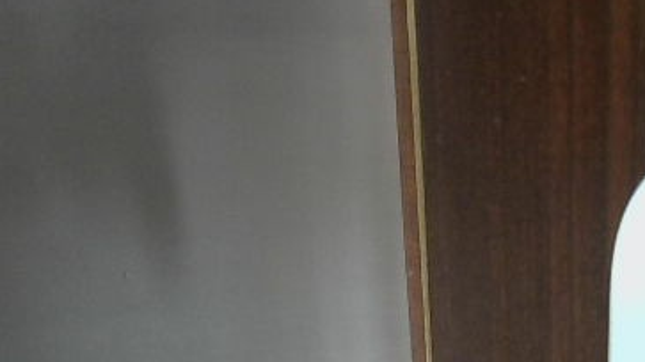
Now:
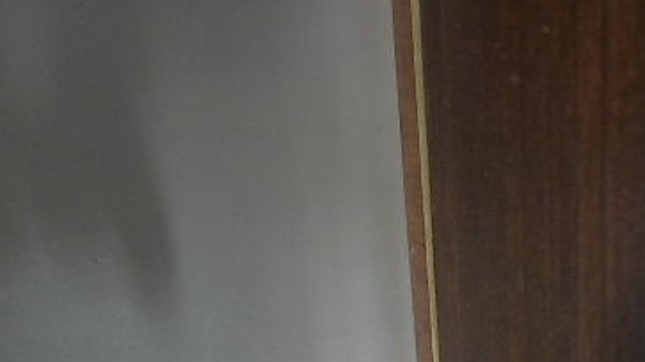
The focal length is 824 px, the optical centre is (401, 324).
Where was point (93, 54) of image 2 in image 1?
[128, 94]
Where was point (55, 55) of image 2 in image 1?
[96, 95]
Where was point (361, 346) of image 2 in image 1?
[362, 359]
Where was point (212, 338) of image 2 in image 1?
[226, 347]
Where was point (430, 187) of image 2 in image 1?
[426, 215]
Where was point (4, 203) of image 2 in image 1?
[46, 222]
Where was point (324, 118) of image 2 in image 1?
[331, 152]
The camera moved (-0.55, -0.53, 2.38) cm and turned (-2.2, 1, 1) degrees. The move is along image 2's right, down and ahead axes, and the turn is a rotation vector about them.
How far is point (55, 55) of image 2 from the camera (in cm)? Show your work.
Same point in image 1: (96, 95)
Lens distortion: small
With the camera's turn undone = (96, 95) rotated by (2.2, -1, -1) degrees = (72, 64)
Parallax in x = 72 - 55 = 17 px
Pixels from centre = 72 - 401 = -329 px
Depth = (focal length * move right - pixels from centre * move ahead) / parallax = (824 * (-0.55) - (-329) * 2.38) / 17 = (-453.2 - (-783.02)) / 17 = 329.82 / 17 = 19.4 cm
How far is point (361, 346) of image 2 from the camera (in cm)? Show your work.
Same point in image 1: (362, 359)
Lens distortion: small
With the camera's turn undone = (362, 359) rotated by (2.2, -1, -1) degrees = (348, 328)
Parallax in y = 328 - 346 = -18 px
Pixels from centre = 328 - 324 = 4 px
Depth = (focal length * move down - pixels from centre * move ahead) / parallax = (824 * (-0.53) - 4 * 2.38) / (-18) = (-436.72 - 9.52) / (-18) = -446.24 / (-18) = 24.8 cm
